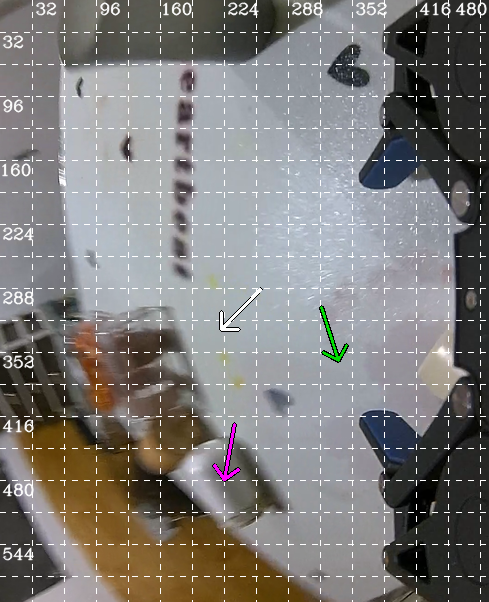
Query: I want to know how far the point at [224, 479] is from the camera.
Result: approx. 341 millimeters
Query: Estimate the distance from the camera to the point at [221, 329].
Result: approx. 305 millimeters
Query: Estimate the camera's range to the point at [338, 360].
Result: approx. 223 millimeters
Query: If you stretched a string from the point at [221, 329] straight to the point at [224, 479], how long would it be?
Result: approx. 173 millimeters
